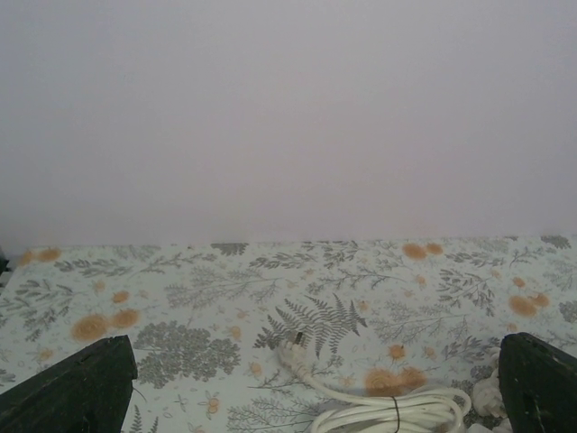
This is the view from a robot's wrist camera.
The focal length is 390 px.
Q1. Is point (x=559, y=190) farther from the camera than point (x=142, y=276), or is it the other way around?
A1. point (x=559, y=190)

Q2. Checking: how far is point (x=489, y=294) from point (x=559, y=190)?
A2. 24.1 cm

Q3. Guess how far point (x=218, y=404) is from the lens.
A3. 42.8 cm

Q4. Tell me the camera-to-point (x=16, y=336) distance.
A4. 47.4 cm

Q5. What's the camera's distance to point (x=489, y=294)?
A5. 59.2 cm

